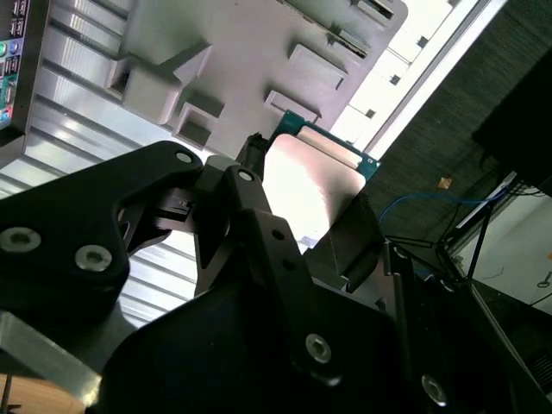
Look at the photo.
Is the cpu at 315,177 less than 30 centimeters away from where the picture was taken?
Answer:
Yes
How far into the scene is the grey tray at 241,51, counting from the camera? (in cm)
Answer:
31.8
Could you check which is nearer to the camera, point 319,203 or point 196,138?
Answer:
point 319,203
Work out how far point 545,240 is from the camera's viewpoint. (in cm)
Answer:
128.1
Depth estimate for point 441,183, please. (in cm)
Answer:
130.7
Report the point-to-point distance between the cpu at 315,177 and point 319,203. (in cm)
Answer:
1.2
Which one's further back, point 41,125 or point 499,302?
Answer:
point 499,302
